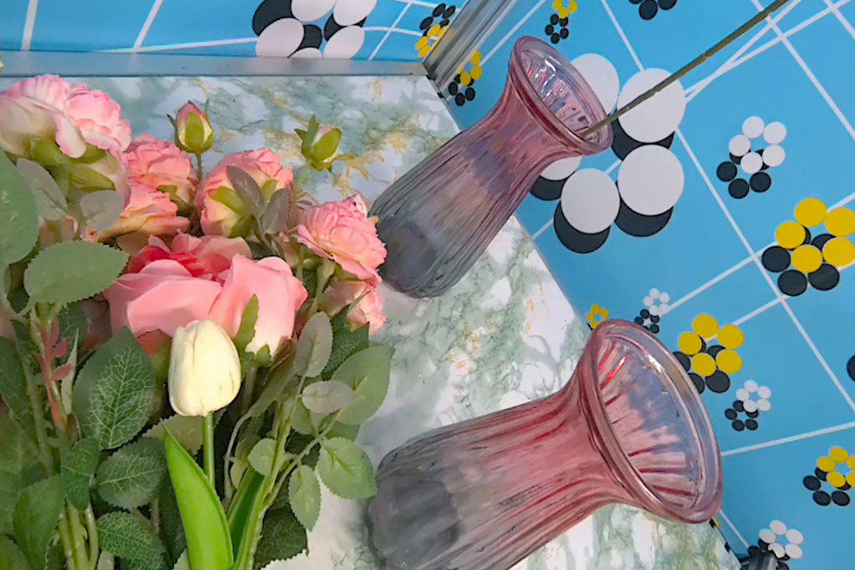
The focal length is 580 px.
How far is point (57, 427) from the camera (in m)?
0.270
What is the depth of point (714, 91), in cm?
64.0
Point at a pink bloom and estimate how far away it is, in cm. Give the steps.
Location: (335, 230)
Edge pixels: (310, 207), (385, 255)
Apparent span = √((385 − 310)² + (255 − 207)²) = 89 px
Actual span ≈ 6.0 cm
Distance = focal length × actual span ÷ apparent span = 580 × 6.0 ÷ 89 = 39.1 cm
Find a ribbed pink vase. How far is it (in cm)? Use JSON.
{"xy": [491, 483], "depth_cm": 32.7}
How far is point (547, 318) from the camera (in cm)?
67.8
